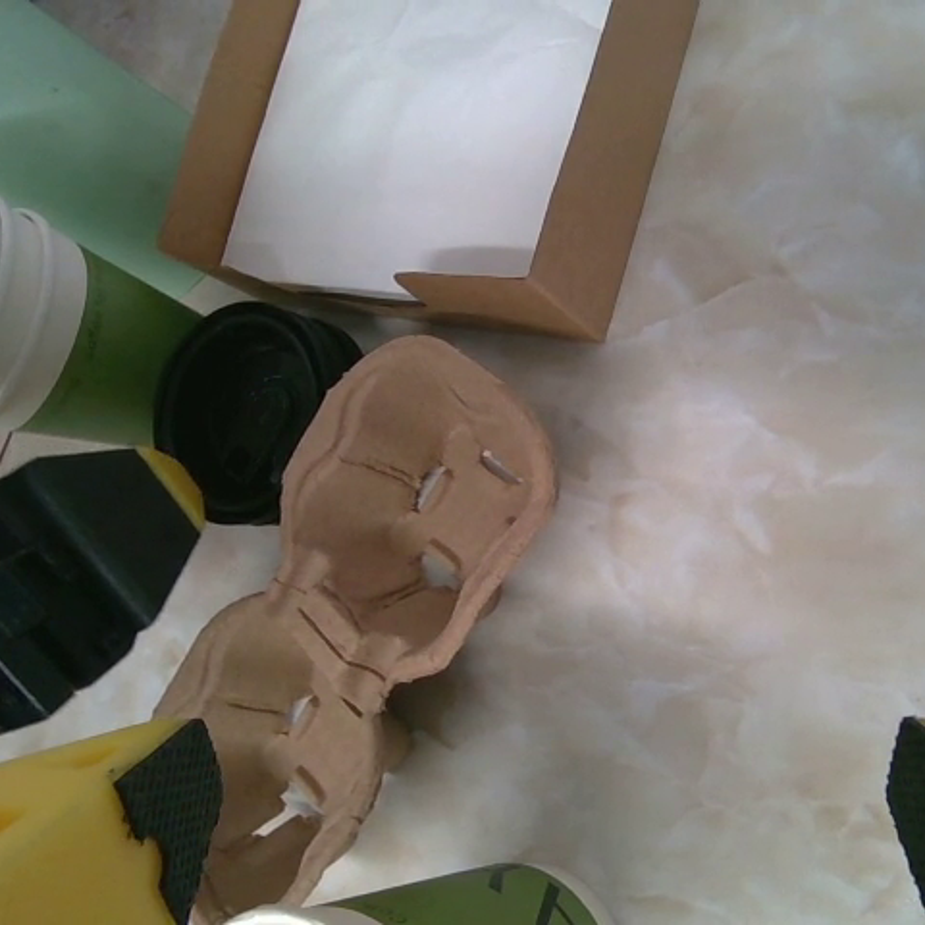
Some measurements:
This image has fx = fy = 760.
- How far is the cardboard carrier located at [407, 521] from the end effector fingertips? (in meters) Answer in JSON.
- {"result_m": 0.223}
